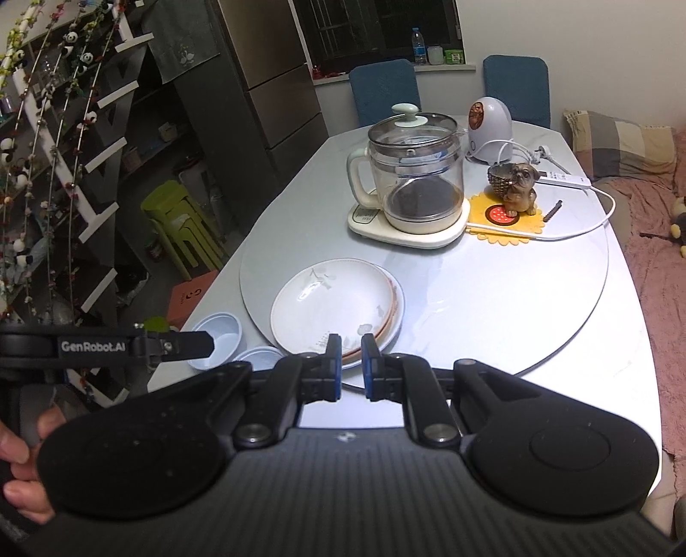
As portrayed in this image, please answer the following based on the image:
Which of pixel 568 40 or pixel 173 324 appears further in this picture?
pixel 173 324

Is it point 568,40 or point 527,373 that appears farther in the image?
point 568,40

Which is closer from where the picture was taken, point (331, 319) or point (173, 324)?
point (331, 319)

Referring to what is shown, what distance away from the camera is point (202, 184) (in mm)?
2310

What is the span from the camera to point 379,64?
57.45 inches

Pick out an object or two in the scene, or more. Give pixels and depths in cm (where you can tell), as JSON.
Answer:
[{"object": "dog figurine", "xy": [517, 188], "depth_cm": 52.1}, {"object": "small white appliance", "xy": [488, 128], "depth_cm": 65.3}, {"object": "white cable", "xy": [588, 229]}]

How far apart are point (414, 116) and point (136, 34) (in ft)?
5.978

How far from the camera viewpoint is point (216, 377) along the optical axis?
8.2 centimetres

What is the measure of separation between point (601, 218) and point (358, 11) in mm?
1697

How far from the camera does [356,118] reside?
1.825 metres

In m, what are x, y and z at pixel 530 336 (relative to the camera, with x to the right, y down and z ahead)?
(0.256, 0.105, 0.383)

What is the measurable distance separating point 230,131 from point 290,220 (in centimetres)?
112.0

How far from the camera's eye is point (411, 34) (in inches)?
55.92

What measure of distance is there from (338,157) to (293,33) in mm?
1122

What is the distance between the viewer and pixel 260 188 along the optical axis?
177.0cm

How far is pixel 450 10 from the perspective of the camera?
121.4cm

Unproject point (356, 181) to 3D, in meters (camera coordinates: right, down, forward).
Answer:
(0.016, -0.146, 0.568)

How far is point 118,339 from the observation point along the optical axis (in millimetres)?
122
